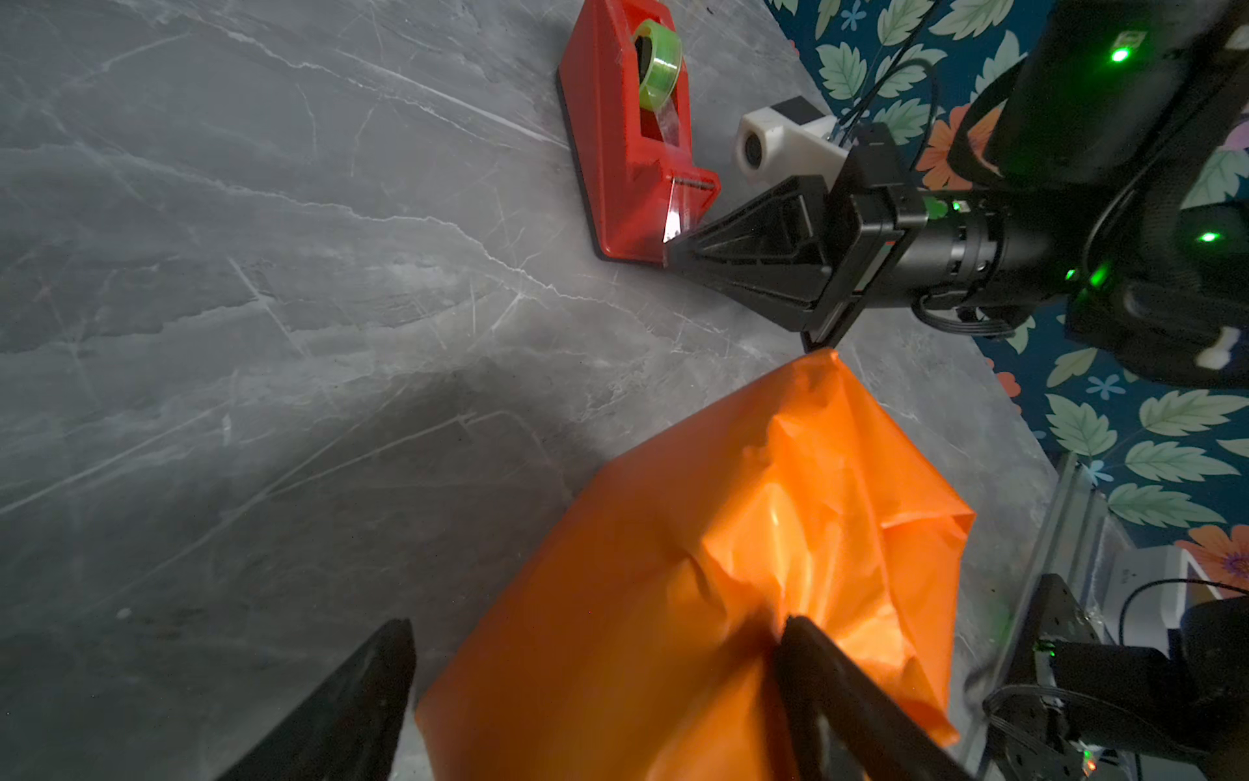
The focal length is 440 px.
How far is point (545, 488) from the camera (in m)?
0.210
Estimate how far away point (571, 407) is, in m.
0.230
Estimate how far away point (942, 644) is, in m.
0.103
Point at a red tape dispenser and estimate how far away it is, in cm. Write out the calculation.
Pixel: (622, 79)
Endpoints: (571, 144), (689, 116)
Apparent span = √((689 - 571)² + (144 - 116)²) = 121 px
True span ≈ 7.6 cm
Distance = focal length × true span / apparent span = 440 × 7.6 / 121 = 27.6 cm
